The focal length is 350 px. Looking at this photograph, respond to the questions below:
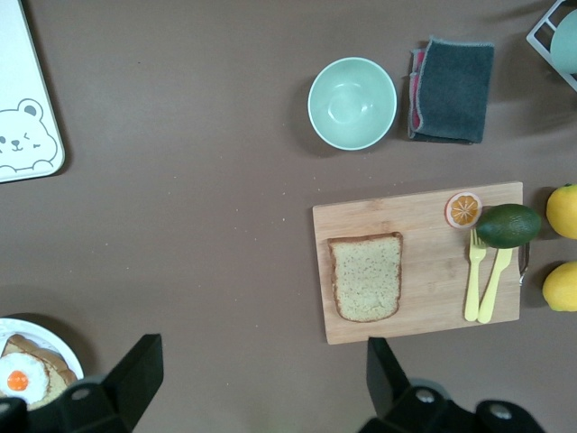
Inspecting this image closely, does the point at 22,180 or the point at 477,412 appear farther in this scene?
the point at 22,180

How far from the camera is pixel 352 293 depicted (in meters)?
0.551

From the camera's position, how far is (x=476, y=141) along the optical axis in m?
0.512

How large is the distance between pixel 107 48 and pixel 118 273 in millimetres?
340

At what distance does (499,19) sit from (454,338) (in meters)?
0.506

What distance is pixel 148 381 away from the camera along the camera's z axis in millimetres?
135

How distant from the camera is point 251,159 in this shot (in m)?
0.529

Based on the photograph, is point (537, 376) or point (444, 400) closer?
point (444, 400)

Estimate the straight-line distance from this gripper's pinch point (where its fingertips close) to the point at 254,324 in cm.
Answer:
44.3

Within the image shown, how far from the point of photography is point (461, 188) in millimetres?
539

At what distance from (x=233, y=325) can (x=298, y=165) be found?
288mm

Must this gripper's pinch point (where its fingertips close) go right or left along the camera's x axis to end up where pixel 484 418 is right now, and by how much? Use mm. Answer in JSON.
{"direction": "right", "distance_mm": 63}

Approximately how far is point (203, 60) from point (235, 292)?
1.177 feet

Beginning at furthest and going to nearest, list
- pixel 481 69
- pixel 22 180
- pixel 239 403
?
1. pixel 239 403
2. pixel 22 180
3. pixel 481 69

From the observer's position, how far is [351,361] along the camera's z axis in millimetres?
608

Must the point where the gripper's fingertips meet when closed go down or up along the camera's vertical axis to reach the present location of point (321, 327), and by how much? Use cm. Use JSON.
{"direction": "down", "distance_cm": 12.5}

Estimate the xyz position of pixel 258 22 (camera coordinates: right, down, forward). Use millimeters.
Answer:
(-46, -277, 489)

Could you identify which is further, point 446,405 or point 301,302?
point 301,302

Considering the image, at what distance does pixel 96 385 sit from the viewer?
4.31 inches

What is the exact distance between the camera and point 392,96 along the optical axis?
0.464 m

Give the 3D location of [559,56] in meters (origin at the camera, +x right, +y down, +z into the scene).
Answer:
(0.351, -0.211, 0.452)

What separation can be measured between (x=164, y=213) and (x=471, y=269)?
1.634ft

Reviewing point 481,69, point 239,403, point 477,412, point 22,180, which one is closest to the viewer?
point 477,412

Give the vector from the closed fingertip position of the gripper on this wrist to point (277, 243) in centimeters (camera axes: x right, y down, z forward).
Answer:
(-1.1, -2.0, 39.5)

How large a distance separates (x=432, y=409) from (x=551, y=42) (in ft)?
1.985

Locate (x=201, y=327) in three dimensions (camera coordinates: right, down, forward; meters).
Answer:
(-0.151, 0.185, 0.587)

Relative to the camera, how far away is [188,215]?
0.545m
